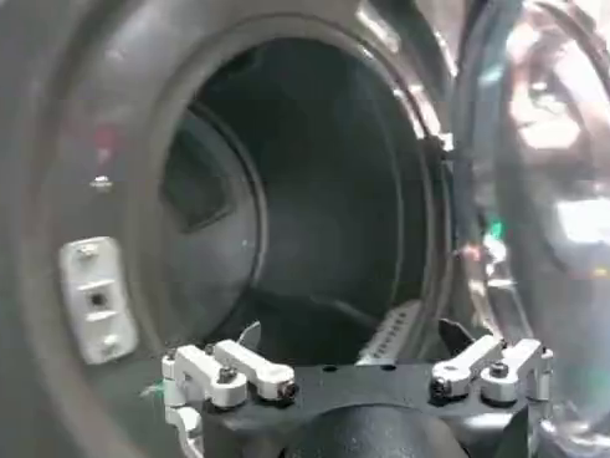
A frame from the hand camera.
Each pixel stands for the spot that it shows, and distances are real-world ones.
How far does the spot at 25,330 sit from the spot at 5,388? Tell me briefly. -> It's about 3.5 centimetres.
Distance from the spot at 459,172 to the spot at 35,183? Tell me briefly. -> Roughly 49.8 centimetres in a straight line.
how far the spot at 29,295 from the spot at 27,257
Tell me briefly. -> They're about 2.4 centimetres apart.
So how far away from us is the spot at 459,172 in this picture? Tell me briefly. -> That's 57.3 centimetres.
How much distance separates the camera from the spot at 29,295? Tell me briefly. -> 26.3 centimetres.
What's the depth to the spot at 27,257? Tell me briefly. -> Looks like 26.2 centimetres.
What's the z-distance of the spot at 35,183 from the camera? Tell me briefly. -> The camera is 26.2 centimetres from the spot at 35,183.
